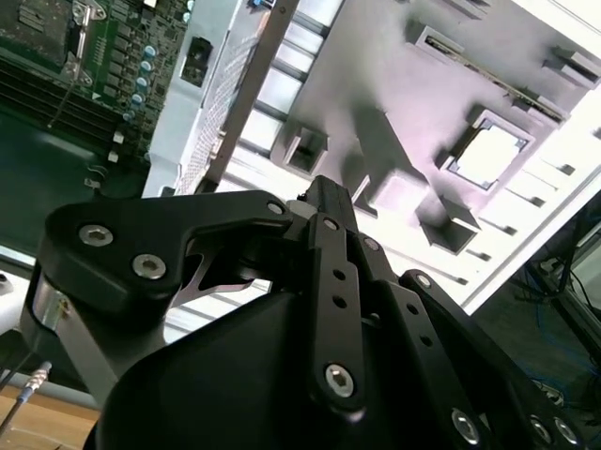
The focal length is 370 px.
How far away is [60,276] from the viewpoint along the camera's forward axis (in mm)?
72

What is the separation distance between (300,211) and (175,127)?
0.082 metres

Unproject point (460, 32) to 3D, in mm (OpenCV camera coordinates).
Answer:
(128, -151, 293)

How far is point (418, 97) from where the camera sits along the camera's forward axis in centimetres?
32.1

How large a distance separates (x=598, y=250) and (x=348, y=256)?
147.5 cm

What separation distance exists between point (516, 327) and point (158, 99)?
69.62 inches

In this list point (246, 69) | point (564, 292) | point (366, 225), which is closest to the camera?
point (246, 69)

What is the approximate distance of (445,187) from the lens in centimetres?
36.6

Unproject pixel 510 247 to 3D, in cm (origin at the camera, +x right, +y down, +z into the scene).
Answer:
(23.3, 2.9, 40.8)

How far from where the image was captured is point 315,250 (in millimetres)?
101

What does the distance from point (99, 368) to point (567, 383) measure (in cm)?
233.2

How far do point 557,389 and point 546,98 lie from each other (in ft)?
6.812

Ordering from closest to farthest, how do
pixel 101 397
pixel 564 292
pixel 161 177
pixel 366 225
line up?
1. pixel 101 397
2. pixel 161 177
3. pixel 366 225
4. pixel 564 292

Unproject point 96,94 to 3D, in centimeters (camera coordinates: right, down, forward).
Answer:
(-17.4, -11.0, 31.6)

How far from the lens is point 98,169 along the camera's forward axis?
1.084 feet

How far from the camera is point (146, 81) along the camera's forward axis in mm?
302

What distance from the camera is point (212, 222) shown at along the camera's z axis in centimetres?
9.7

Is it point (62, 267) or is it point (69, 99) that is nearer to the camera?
point (62, 267)

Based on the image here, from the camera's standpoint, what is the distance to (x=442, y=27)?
0.959 ft

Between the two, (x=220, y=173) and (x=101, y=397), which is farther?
(x=220, y=173)

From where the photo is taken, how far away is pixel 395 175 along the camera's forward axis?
0.689 ft

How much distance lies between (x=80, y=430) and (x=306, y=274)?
1.010 metres

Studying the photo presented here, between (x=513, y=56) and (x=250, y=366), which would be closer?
(x=250, y=366)
